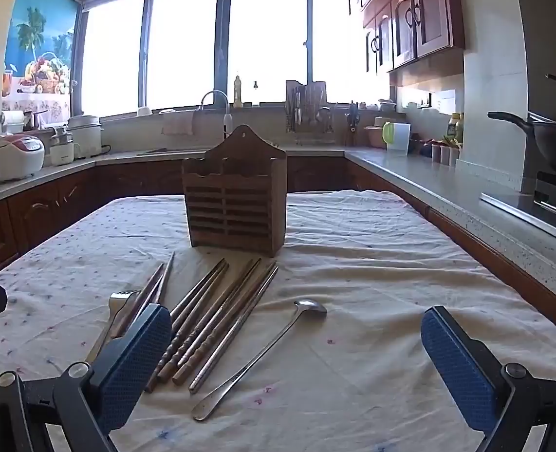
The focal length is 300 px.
**Out of the spot at column 383, row 36 and the spot at column 509, row 128, which is closer in?**
spot at column 509, row 128

**Out of the spot at column 356, row 151 and the spot at column 73, row 65, which is closer in?**
spot at column 356, row 151

**Out of the spot at column 331, row 326 and the spot at column 296, row 439, which is closer in?**
spot at column 296, row 439

**how far between the spot at column 296, row 439 and the spot at column 383, row 36
Give it in cm. Digits only.**
189.6

